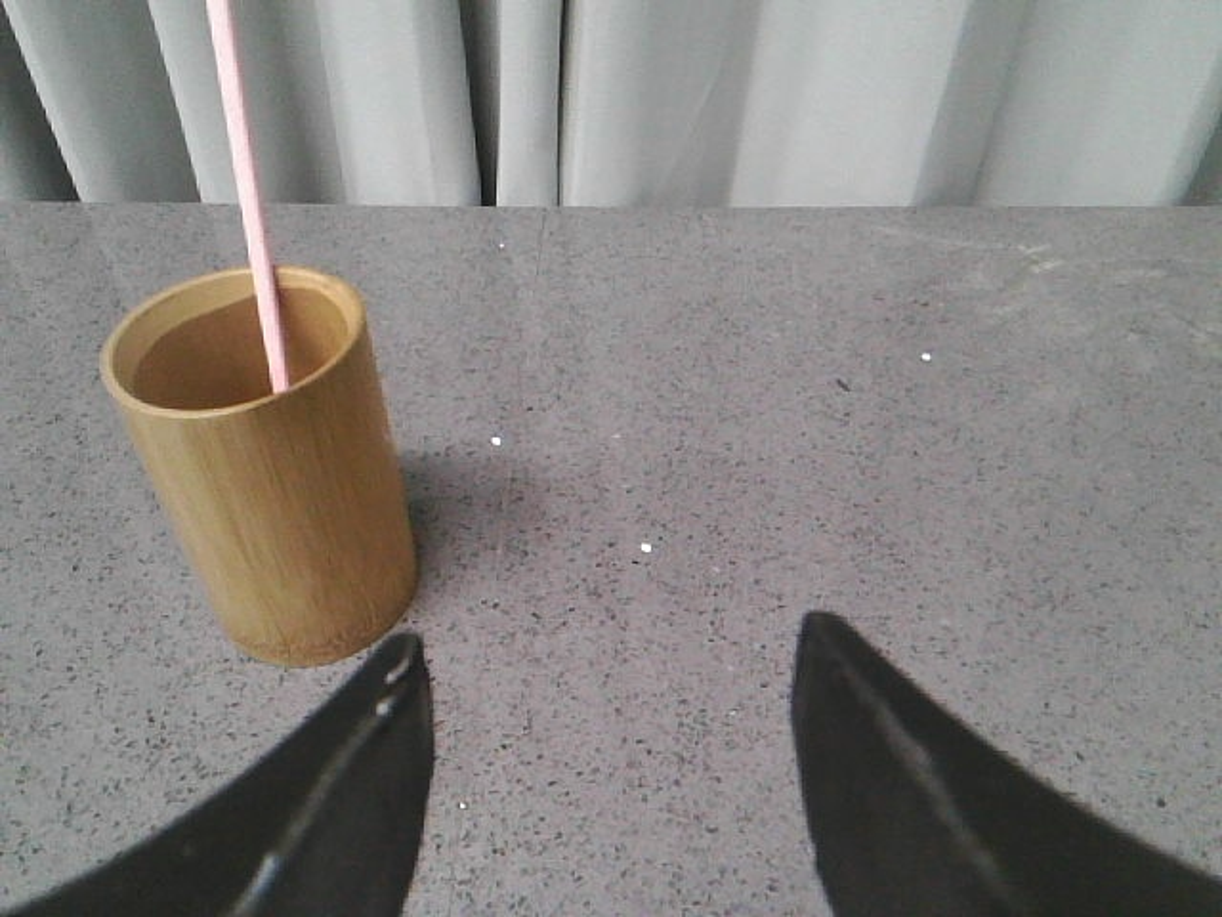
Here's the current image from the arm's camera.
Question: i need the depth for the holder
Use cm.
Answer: 28.6

